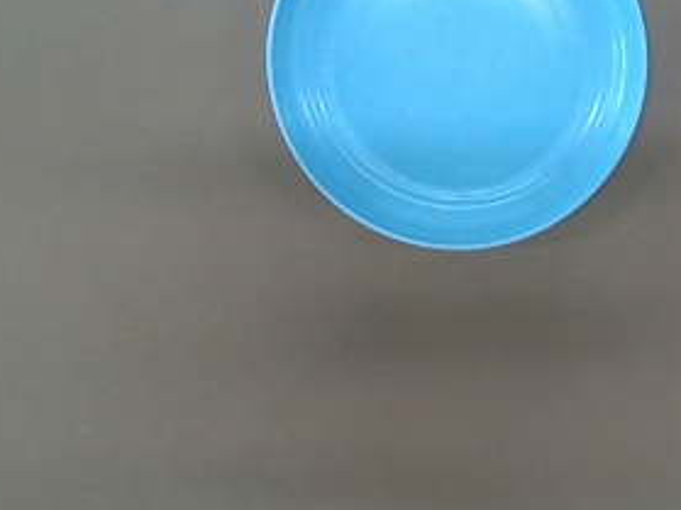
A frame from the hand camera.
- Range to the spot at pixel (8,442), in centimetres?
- 62.3 centimetres
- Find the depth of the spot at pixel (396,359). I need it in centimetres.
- 56.5 centimetres
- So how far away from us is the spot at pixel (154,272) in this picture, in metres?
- 0.572 metres
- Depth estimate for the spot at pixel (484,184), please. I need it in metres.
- 0.516 metres
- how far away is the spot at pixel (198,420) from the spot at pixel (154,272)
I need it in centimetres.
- 9.7 centimetres
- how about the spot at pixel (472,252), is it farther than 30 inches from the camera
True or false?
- False
